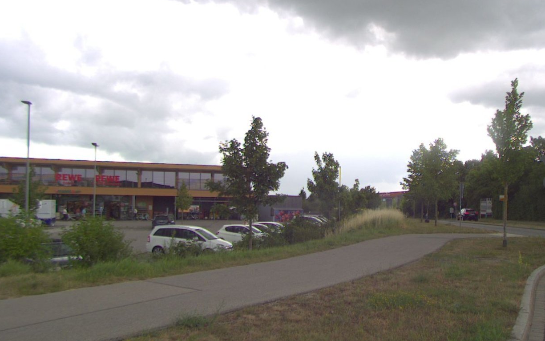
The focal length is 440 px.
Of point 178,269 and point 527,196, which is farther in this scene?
point 527,196

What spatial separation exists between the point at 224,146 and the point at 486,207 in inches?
2478

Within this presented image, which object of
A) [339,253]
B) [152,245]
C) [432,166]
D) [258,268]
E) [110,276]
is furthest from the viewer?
[432,166]

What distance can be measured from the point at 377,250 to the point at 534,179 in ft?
161

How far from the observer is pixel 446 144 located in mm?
30321

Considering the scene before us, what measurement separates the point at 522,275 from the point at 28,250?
39.8ft

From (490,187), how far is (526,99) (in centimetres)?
6040

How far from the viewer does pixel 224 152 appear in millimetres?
19920

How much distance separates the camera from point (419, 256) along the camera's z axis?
11163 millimetres

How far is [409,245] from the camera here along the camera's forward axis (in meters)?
14.3

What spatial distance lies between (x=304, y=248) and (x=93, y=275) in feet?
21.7

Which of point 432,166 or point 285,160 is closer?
point 285,160

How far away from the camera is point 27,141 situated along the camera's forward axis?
28718 mm

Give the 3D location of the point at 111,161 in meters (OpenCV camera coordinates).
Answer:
(-22.92, -1.16, 66.85)

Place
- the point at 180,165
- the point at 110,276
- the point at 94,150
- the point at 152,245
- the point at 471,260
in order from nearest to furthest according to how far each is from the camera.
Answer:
the point at 110,276 → the point at 471,260 → the point at 152,245 → the point at 94,150 → the point at 180,165

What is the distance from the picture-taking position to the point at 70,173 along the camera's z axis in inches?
2362

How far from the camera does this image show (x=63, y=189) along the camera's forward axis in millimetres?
59592

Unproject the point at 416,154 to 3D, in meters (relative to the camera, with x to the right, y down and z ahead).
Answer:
(12.43, -1.38, 37.07)

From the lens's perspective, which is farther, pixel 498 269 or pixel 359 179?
pixel 359 179

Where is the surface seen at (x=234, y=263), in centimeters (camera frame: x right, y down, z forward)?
(-87, 209, 1040)

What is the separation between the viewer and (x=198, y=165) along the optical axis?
6913 cm

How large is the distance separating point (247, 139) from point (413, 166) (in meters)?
22.0

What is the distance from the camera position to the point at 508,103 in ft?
44.0
